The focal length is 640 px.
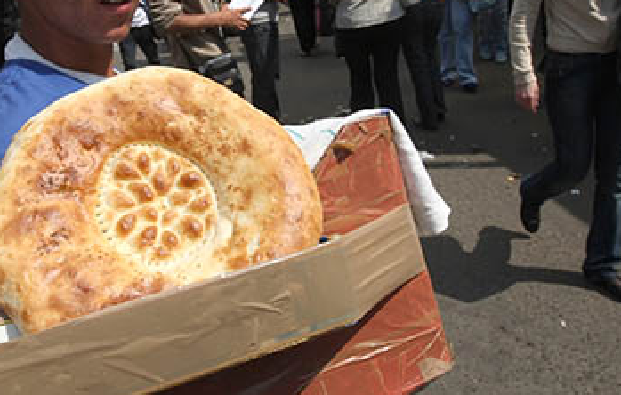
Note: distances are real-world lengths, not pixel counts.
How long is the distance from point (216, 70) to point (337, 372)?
3.12 meters

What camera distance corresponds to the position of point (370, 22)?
5963mm

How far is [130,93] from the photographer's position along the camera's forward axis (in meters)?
1.09

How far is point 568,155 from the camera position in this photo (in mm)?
3956

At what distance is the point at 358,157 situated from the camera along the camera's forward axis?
1.30m

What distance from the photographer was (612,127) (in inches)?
149

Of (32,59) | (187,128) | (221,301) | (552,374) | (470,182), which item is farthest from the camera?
(470,182)

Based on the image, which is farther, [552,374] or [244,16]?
[244,16]

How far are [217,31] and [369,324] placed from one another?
3757mm

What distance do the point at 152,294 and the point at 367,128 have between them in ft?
1.86

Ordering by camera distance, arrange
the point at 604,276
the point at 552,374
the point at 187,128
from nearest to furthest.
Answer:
the point at 187,128 < the point at 552,374 < the point at 604,276

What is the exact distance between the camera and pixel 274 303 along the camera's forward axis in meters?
0.98

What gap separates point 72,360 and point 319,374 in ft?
1.57

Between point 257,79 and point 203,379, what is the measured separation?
17.0 feet

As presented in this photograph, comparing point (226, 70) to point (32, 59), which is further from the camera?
point (226, 70)

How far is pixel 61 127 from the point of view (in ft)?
3.37

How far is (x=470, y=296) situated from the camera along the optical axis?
4.14 m

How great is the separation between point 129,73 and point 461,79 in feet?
24.2

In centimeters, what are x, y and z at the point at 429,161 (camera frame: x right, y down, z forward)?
(106, -35, 609)

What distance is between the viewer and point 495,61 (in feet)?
30.3

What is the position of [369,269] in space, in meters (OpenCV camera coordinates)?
(0.09, 0.12, 1.11)

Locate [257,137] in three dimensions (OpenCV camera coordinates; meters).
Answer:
(-0.10, -0.11, 1.17)

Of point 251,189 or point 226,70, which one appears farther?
point 226,70
